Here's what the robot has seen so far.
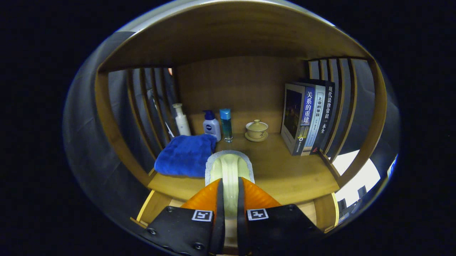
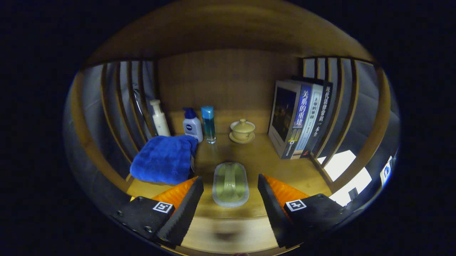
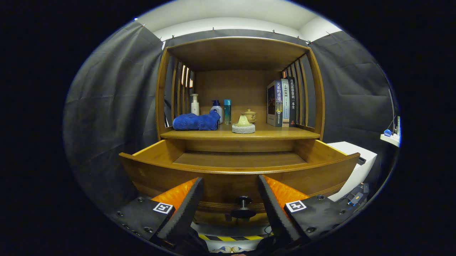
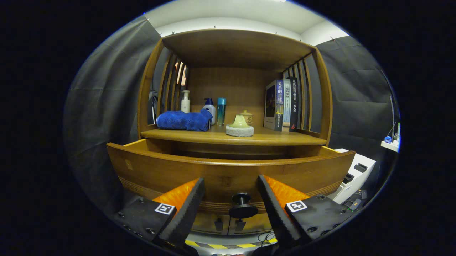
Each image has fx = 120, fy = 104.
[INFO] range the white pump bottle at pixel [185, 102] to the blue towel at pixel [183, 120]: 24.2 centimetres
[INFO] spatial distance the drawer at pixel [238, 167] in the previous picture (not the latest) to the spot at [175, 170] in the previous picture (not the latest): 25.6 centimetres
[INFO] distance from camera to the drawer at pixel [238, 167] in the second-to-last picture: 38.0 centimetres
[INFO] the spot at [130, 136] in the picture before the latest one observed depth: 69.6 centimetres
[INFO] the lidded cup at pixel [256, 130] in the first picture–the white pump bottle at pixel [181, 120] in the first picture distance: 28.6 centimetres
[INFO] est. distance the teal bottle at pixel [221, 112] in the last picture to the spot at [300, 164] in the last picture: 45.7 centimetres
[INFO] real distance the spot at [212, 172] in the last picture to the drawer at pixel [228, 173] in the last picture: 2.1 centimetres
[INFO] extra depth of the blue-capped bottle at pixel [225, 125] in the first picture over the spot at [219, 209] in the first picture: 35.7 centimetres
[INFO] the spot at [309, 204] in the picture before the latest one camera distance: 5.7 centimetres
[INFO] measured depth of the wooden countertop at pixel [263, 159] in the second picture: 33.1 centimetres
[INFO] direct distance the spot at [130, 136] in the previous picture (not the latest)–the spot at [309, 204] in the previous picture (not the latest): 109.0 centimetres
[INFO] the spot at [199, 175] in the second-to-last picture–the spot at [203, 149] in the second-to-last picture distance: 37.6 centimetres
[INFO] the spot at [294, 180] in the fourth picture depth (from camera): 15.3 centimetres
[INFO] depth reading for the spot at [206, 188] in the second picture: 24.2 centimetres
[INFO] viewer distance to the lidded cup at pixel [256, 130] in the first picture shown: 40.6 centimetres
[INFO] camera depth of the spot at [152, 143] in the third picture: 97.6 centimetres
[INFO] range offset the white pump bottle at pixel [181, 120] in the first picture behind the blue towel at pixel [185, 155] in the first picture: 11.9 centimetres
